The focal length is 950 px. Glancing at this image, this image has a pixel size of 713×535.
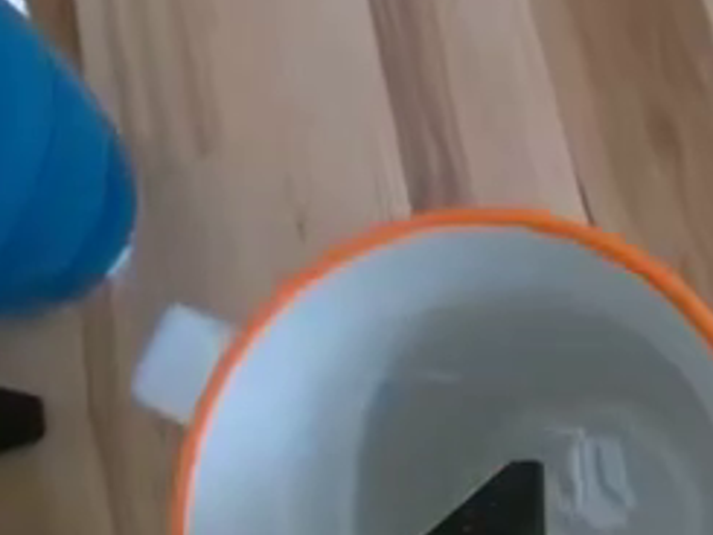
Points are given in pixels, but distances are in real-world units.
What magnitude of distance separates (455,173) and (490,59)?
0.033 metres

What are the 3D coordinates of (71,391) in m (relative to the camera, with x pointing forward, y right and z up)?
(0.280, -0.075, -0.034)

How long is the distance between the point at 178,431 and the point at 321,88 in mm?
101

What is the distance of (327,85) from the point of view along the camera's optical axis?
0.904 feet

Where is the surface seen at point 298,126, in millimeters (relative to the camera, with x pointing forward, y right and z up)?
(276, -14, 39)

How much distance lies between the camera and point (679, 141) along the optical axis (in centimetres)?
23.3

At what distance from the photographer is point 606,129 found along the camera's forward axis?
0.792 ft

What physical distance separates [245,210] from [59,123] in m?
0.053

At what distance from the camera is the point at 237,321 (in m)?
0.267

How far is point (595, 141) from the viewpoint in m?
0.242

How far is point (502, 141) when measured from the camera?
25.1cm

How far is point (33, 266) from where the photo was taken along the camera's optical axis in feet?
0.820

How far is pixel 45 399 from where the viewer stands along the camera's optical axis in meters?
0.282

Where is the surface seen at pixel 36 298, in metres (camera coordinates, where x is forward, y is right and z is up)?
(0.266, -0.079, -0.009)

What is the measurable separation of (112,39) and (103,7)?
1.2cm

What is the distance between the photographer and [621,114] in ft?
0.790

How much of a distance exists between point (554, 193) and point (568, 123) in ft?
0.064
